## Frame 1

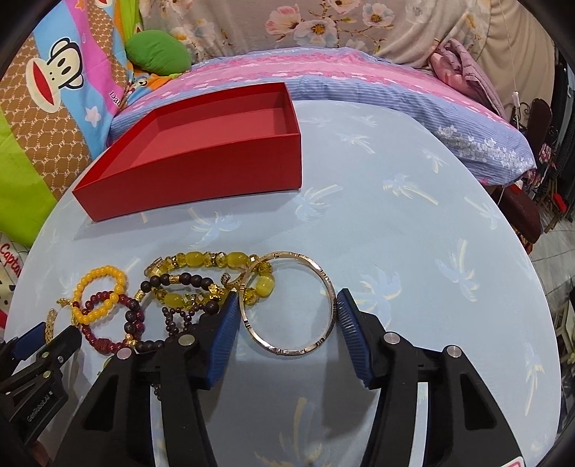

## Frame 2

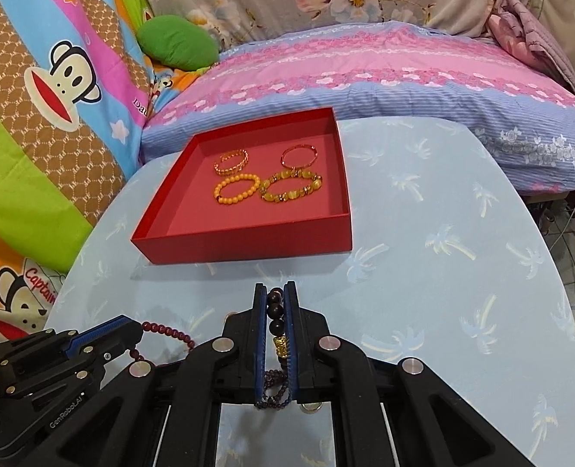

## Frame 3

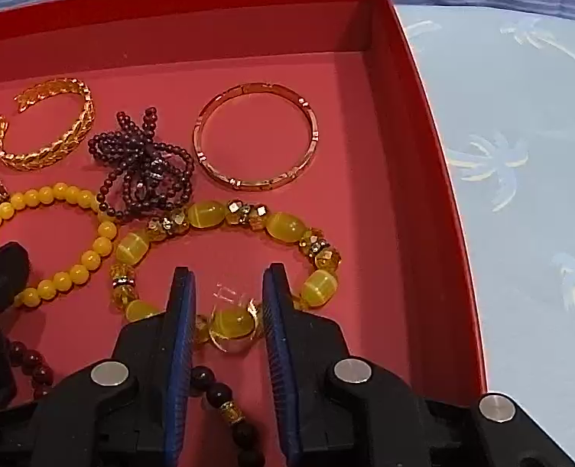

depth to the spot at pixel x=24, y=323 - 6 inches.
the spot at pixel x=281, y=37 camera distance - 9 inches.
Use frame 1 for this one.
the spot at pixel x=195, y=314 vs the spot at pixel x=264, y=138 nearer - The spot at pixel x=195, y=314.
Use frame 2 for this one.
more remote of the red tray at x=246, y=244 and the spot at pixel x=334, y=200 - The spot at pixel x=334, y=200.
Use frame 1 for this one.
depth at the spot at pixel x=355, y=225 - 6 inches.
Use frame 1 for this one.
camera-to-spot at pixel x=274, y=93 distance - 12 inches.
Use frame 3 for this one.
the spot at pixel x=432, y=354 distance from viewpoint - 5 inches.
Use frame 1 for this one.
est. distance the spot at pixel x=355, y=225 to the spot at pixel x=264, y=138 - 4 inches.
